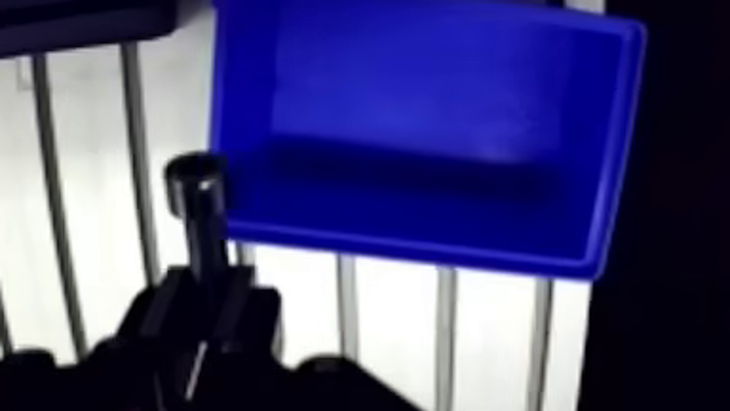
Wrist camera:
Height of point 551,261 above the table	0.07 meters
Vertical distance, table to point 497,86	0.00 meters
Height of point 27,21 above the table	0.02 meters
